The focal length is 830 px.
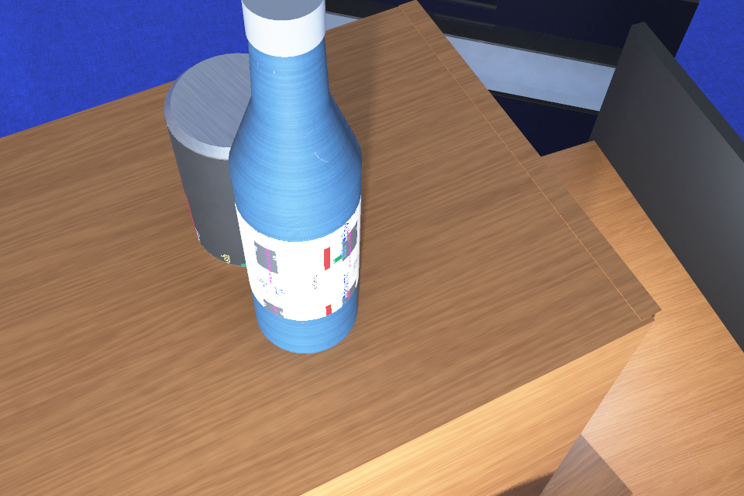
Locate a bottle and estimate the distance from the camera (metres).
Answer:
(296, 182), 0.349 metres

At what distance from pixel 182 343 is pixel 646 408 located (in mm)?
762

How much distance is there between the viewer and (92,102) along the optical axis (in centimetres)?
223.1

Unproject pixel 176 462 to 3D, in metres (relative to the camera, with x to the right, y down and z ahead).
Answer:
(-0.103, 0.112, 0.437)

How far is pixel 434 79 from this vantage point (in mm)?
594

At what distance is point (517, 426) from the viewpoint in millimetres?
535

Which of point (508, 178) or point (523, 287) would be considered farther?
point (508, 178)

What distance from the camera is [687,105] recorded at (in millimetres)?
1067

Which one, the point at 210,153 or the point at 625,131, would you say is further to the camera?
the point at 625,131

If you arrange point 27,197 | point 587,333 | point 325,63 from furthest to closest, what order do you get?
point 27,197 > point 587,333 > point 325,63

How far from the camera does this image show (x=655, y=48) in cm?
110.3

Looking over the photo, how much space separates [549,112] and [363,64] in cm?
116.3

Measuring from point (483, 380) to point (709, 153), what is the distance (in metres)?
0.717

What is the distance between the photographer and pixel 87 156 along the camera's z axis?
547 mm

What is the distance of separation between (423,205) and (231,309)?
0.139 m

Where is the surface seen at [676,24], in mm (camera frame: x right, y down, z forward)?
(536, -393, 1465)

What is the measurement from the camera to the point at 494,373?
0.471 meters

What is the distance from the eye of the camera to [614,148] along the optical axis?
4.137ft
